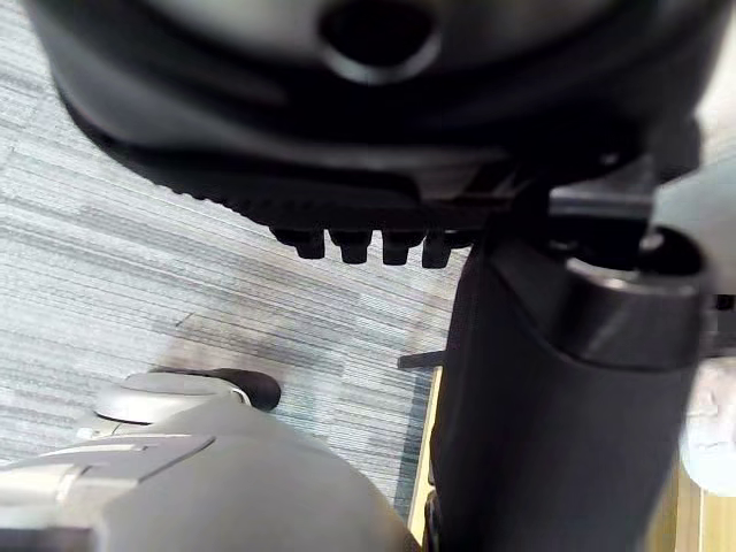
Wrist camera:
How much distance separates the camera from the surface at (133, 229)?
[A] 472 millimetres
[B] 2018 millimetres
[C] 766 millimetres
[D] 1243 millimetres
A
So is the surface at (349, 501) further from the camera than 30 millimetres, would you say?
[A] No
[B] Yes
B
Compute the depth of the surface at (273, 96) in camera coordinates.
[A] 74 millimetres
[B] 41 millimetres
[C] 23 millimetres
B
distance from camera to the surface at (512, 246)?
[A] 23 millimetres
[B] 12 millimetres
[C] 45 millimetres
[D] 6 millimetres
C
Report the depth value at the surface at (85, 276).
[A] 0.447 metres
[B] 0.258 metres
A
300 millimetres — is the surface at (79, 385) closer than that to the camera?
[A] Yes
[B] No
B
